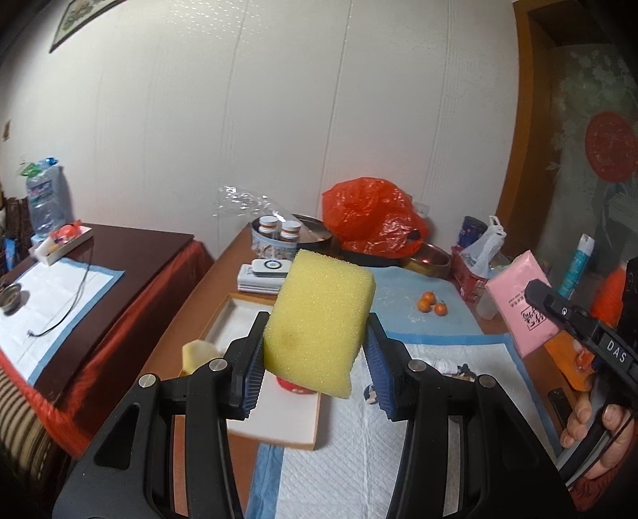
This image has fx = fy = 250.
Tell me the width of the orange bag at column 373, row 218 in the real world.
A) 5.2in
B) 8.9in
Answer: B) 8.9in
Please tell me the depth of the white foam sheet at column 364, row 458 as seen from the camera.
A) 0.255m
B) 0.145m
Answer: A) 0.255m
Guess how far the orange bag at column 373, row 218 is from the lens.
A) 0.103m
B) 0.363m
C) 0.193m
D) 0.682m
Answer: D) 0.682m
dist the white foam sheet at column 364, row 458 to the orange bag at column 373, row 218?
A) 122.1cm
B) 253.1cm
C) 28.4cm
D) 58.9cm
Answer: D) 58.9cm
